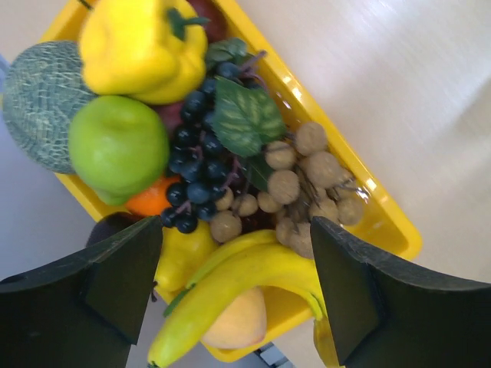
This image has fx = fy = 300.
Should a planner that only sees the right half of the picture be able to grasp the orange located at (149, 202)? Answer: No.
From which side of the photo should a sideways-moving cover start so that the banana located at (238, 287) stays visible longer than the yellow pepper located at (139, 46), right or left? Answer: Left.
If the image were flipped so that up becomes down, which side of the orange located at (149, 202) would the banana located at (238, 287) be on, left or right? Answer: Right.
